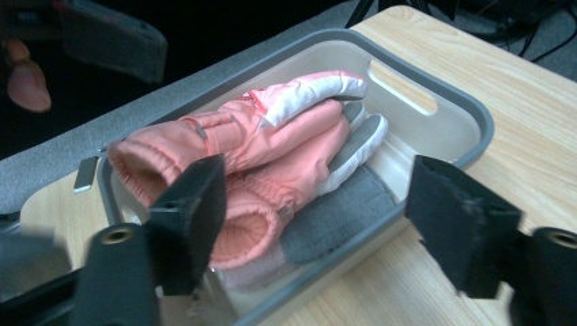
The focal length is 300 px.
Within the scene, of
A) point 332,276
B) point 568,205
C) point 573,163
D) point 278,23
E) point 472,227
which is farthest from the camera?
point 278,23

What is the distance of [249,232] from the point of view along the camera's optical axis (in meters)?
0.19

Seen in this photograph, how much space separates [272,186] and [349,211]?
77mm

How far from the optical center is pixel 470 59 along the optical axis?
365 mm

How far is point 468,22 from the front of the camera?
1290 millimetres

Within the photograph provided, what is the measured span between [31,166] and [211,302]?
1.33 metres

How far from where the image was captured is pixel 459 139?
0.24 m

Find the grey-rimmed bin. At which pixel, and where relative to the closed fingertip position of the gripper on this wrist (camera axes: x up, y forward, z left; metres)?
(475, 116), offset (0.040, 0.099, -0.126)

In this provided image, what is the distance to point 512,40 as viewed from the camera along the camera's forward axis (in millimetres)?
1222

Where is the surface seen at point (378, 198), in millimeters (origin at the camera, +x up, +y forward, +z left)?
(-31, 251, -77)

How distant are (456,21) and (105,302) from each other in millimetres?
1616

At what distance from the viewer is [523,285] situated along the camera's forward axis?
0.06 metres

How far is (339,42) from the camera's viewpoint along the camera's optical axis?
0.993 ft

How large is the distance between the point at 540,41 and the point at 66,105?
75.60 inches

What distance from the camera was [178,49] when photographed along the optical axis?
3.953ft

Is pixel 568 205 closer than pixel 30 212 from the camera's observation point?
Yes

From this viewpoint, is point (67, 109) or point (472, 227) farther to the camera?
point (67, 109)

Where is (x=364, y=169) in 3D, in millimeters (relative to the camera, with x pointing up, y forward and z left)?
(-6, 274, -70)
